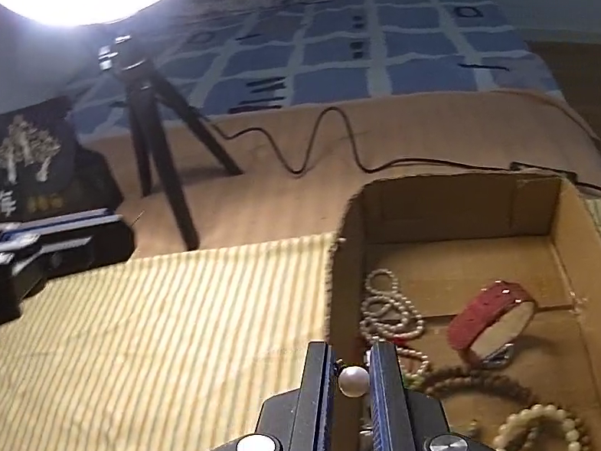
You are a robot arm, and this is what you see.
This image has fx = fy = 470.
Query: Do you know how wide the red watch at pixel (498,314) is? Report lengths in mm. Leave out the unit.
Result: 55
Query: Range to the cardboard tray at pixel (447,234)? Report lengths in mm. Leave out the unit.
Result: 374
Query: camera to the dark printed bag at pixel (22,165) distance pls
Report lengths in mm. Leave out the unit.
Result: 418
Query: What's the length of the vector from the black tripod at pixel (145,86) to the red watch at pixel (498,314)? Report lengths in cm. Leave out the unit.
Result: 34.2
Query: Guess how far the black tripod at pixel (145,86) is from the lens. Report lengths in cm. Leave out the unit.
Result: 37.7
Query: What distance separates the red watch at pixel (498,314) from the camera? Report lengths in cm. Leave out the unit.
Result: 25.7
